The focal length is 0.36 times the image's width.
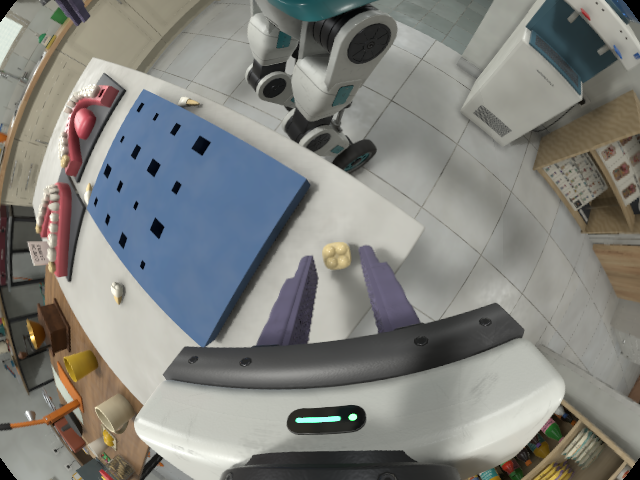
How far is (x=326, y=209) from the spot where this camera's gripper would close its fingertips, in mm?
81

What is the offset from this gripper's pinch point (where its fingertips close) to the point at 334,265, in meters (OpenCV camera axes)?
(-0.002, 0.004, 0.017)

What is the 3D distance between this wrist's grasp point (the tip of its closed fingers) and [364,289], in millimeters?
75

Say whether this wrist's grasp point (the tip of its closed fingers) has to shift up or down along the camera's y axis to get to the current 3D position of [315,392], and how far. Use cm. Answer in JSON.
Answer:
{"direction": "down", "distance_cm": 2.0}

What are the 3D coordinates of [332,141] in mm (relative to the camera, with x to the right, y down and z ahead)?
(38, -301, 670)

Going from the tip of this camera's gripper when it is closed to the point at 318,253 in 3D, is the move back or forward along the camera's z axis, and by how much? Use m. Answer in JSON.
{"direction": "forward", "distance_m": 0.060}

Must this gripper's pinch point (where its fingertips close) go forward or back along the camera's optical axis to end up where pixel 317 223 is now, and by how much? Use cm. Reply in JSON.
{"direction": "forward", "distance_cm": 6.0}

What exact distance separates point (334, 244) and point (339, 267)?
23 millimetres

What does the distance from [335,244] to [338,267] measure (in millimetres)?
23

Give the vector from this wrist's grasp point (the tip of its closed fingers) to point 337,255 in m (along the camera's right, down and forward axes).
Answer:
(0.001, -0.005, 0.020)

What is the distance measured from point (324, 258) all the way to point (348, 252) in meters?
0.024

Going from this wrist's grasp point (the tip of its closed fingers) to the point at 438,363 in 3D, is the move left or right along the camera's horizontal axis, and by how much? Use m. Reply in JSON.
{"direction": "right", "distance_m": 0.017}

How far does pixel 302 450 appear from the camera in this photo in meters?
0.036

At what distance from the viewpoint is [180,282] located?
256 mm

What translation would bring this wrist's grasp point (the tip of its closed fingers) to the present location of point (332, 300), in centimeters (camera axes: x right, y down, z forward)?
(-0.2, 5.0, 6.0)

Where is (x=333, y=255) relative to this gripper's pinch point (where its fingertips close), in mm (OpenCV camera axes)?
(-3, -6, 19)

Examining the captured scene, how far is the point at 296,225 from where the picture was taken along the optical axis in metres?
0.269

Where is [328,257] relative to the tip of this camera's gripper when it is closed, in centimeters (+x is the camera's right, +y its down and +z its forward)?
(-0.8, -0.3, 2.1)

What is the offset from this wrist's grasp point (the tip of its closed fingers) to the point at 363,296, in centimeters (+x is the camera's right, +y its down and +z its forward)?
(3.4, 4.5, 5.6)

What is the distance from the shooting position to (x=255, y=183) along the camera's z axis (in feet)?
0.791
